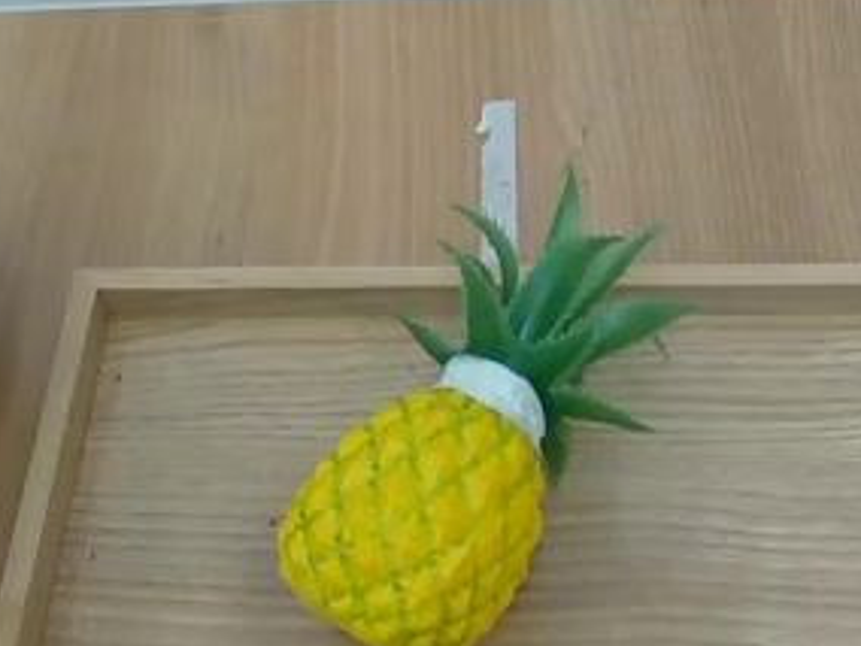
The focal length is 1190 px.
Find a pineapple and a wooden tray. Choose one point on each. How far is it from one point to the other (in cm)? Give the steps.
Pineapple: pixel (413, 532), depth ≈ 26.7 cm
Wooden tray: pixel (789, 556), depth ≈ 31.8 cm
Offset across the image ≈ 10.1 cm
Depth offset = 31.8 − 26.7 = 5.1 cm
Total distance = √(offset across the image² + depth offset²) = √(10.1² + 5.1²) = 11.3 cm
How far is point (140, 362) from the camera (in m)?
0.36
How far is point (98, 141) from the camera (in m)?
0.42
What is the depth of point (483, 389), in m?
0.29
